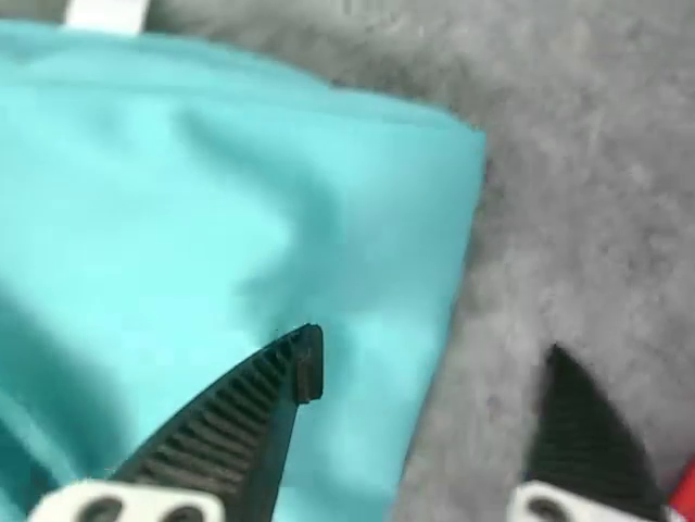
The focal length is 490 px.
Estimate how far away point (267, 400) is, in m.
0.100
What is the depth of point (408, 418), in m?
0.161
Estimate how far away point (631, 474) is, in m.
0.074
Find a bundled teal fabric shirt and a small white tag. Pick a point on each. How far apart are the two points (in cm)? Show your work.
Bundled teal fabric shirt: pixel (203, 200), depth ≈ 12.5 cm
Small white tag: pixel (122, 16), depth ≈ 10.8 cm
Difference across the image ≈ 4.1 cm
Depth difference = 12.5 − 10.8 = 1.7 cm
Distance = √(difference across the image² + depth difference²) = √(4.1² + 1.7²) = 4.4 cm
